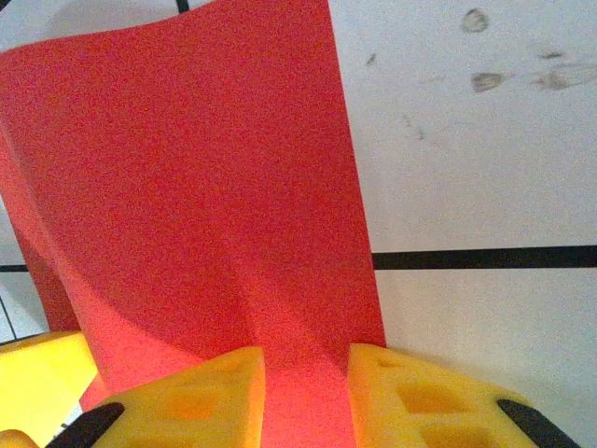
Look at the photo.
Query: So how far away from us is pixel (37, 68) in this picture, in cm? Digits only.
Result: 11.8
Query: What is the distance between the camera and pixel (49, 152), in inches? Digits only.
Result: 5.2
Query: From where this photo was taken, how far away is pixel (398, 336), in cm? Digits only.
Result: 8.4
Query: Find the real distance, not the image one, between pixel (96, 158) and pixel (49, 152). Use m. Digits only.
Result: 0.028
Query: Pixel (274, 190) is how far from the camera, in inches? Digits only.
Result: 3.5
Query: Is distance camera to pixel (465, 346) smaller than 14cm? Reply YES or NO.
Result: YES
